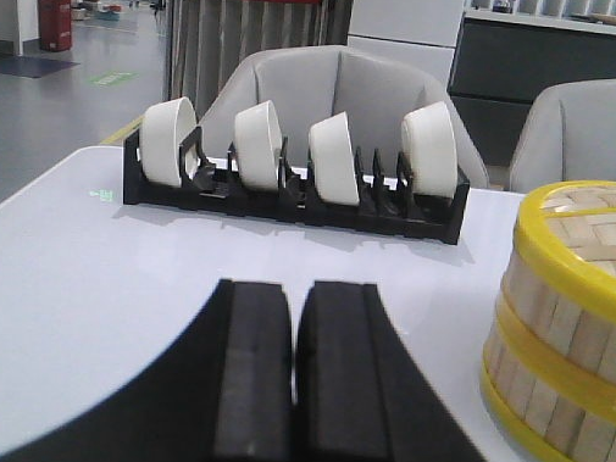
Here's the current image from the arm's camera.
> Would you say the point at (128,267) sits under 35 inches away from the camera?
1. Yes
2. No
1
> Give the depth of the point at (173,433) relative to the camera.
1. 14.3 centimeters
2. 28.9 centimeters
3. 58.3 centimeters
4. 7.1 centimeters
4
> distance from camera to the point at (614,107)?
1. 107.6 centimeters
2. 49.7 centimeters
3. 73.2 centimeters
1
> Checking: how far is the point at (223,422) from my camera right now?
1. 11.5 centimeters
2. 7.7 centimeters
2
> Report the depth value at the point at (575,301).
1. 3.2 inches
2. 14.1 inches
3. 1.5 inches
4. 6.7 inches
2
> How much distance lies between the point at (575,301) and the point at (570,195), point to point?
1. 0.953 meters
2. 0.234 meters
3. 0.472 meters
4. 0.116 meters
4
